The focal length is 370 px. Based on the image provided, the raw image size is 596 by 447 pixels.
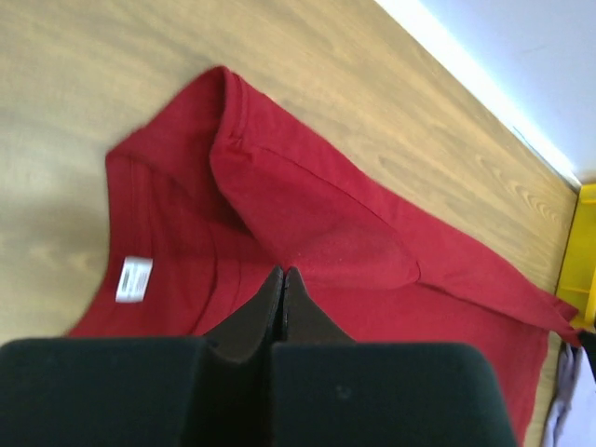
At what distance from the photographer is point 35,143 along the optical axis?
0.22 m

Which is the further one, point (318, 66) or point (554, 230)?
point (554, 230)

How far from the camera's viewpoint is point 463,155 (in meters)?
0.44

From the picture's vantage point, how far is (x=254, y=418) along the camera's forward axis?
0.06 m

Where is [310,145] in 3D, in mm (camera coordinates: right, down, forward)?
(8, -69, 306)

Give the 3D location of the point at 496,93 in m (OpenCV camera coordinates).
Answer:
(0.253, -0.173, 0.465)

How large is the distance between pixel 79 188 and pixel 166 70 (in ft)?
0.33

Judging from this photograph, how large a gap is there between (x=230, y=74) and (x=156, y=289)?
0.16 meters

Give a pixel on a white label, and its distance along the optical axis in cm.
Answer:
[135,277], 24.8 cm

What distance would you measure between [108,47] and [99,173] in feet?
0.27

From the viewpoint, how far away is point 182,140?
259 mm

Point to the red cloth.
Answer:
(317, 214)

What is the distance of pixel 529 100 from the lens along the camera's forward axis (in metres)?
0.47

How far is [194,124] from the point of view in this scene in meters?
0.26

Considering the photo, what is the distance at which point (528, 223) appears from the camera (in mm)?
528

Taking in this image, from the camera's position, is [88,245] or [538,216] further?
[538,216]

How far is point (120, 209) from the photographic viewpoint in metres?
0.24

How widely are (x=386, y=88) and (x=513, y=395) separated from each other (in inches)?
18.92

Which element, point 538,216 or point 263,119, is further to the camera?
point 538,216
